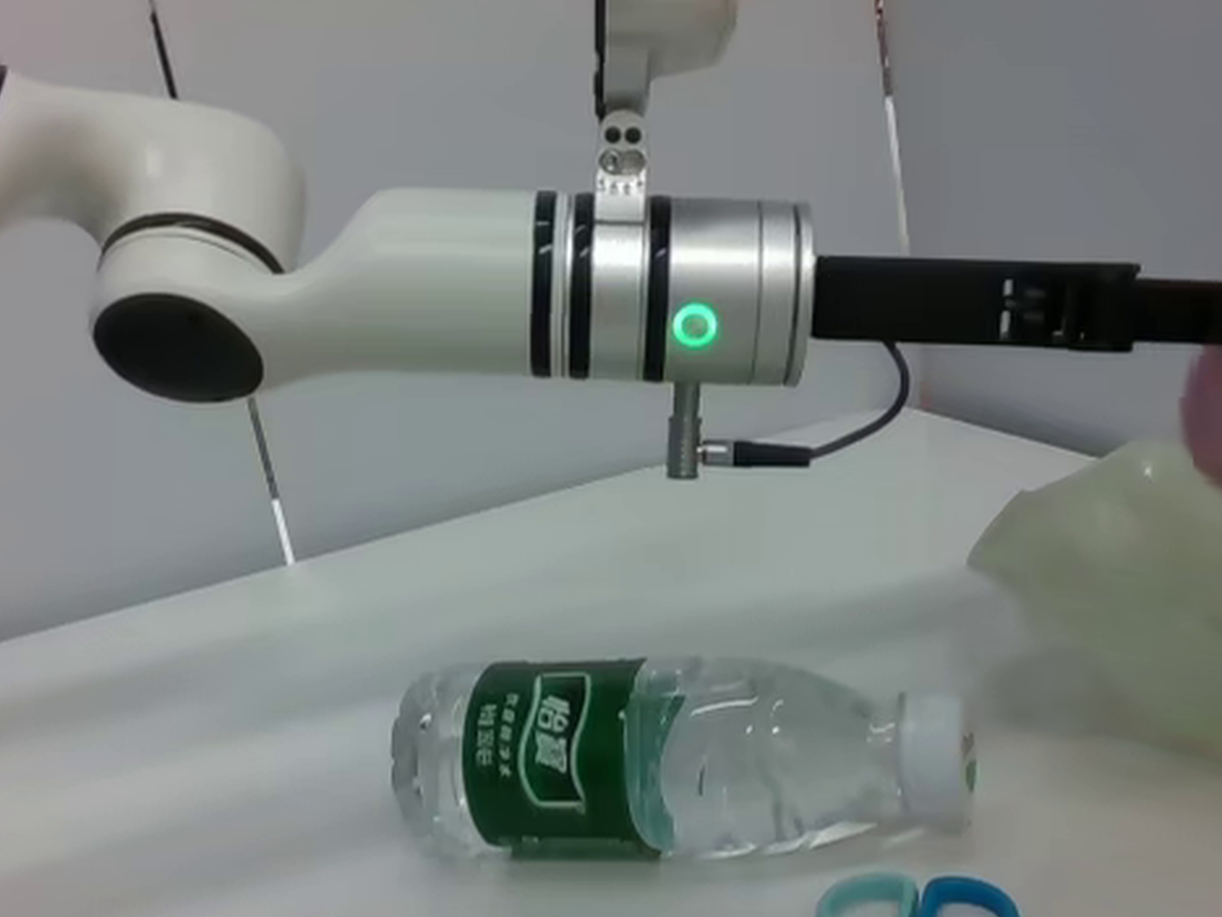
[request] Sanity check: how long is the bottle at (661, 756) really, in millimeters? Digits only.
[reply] 184
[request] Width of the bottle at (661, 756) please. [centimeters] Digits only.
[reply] 6.1
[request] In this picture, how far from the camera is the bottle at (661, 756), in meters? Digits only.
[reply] 0.473
